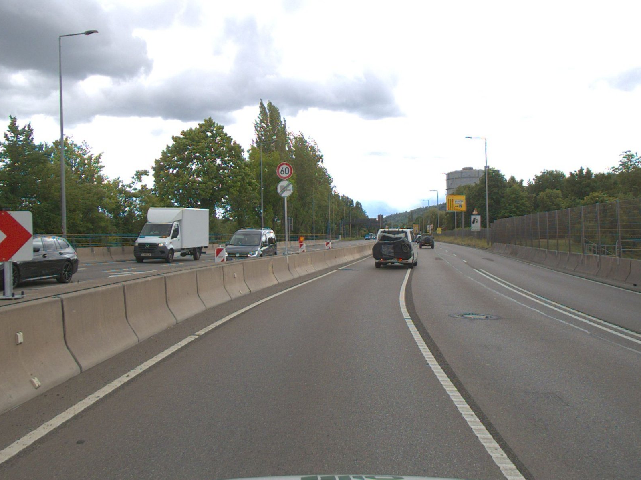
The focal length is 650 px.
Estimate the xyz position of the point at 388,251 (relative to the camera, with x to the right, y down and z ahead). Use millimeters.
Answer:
(3129, 511, 29614)

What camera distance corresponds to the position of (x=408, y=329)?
1106 cm

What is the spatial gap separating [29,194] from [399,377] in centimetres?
3370

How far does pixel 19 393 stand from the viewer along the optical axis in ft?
18.9

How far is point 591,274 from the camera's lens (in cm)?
2728

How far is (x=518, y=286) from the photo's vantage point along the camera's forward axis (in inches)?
827

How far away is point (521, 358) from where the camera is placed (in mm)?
8653

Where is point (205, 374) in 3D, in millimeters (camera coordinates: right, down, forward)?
(-1270, 1416, 7149)

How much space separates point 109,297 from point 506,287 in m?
14.8

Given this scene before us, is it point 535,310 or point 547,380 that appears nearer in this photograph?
point 547,380

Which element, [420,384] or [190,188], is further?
[190,188]

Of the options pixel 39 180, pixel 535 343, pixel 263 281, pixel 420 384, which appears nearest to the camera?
pixel 420 384

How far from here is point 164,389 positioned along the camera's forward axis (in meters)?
6.51

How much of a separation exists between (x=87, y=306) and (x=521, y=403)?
4.96 meters

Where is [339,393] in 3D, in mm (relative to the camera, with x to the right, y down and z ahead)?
(188, 1467, 6488)

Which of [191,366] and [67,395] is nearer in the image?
[67,395]

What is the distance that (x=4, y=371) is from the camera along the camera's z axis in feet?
20.8

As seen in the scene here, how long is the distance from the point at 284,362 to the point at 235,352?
881 mm

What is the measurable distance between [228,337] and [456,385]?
13.5 feet

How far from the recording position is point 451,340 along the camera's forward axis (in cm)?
989

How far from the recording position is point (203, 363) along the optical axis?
25.7 feet

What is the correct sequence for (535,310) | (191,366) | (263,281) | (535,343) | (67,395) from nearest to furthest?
(67,395), (191,366), (535,343), (535,310), (263,281)

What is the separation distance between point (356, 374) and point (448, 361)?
1507 millimetres
